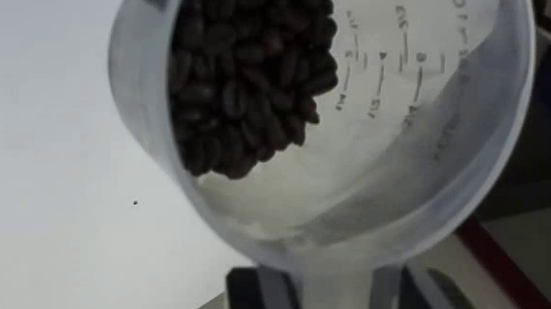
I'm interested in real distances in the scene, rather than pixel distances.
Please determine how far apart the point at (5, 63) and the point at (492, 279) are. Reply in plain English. The straight-line distance between the point at (5, 63) and the point at (492, 279) is 78.6 inches.
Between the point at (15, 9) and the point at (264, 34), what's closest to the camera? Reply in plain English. From the camera's viewpoint, the closer of the point at (15, 9) and the point at (264, 34) is the point at (264, 34).
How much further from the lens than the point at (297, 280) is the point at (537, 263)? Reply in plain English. Seen from the camera, the point at (537, 263) lies further off than the point at (297, 280) by about 81.3 inches.
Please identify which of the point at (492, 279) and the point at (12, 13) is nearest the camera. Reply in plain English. Depth-wise, of the point at (492, 279) and the point at (12, 13), the nearer is the point at (12, 13).
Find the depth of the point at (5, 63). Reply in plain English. The z-distance from the camera to the point at (5, 63) is 13.9 inches.
